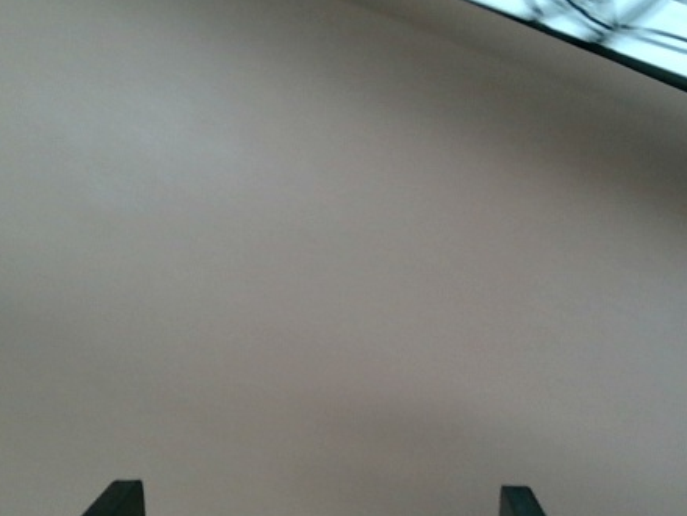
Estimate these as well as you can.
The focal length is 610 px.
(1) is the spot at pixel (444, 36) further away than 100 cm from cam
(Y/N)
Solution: N
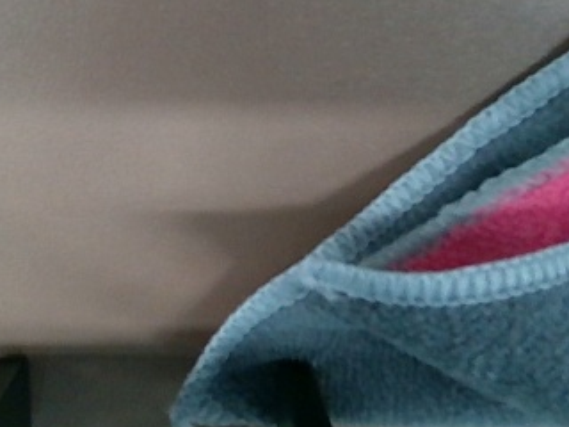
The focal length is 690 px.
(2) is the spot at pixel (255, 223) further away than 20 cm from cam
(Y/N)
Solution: N
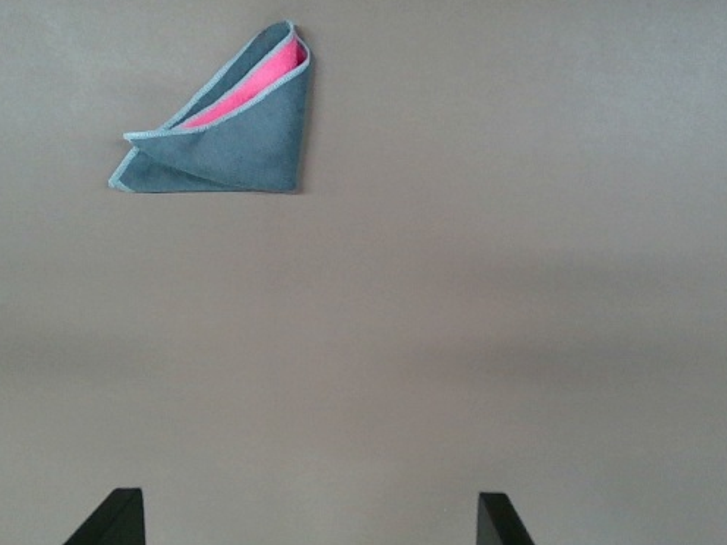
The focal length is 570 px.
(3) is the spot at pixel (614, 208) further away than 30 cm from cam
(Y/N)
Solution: Y
